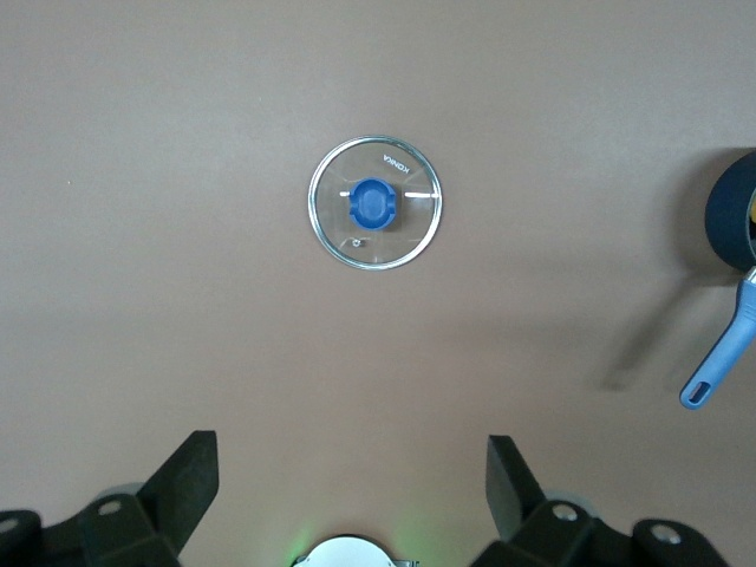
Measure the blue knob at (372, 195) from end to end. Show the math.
Real span ≈ 6.1 cm
Endpoints: (372, 177), (372, 229)
Span in the image = 229 - 177 = 52 px
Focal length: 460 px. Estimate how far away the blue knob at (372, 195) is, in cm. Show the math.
Distance = focal length × real span / span in the image = 460 × 6.1 / 52 = 54.0 cm
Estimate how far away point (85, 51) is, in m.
0.581
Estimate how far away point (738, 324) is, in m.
0.517
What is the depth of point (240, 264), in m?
0.626
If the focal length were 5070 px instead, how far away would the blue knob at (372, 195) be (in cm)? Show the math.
Distance = focal length × real span / span in the image = 5070 × 6.1 / 52 = 594.8 cm
